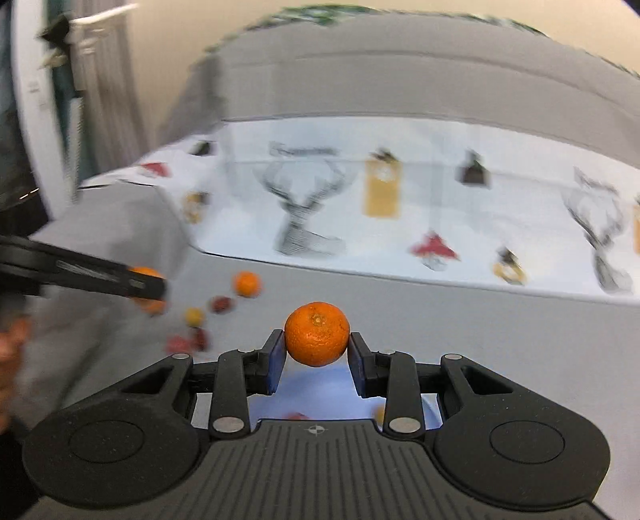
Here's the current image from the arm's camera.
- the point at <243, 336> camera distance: 14.9 inches
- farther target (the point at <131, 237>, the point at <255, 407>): the point at <131, 237>
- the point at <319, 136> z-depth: 21.0 inches
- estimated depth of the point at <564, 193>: 16.0 inches
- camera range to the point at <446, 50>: 16.1 inches
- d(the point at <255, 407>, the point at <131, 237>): 12.5 inches
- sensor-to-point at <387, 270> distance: 18.3 inches
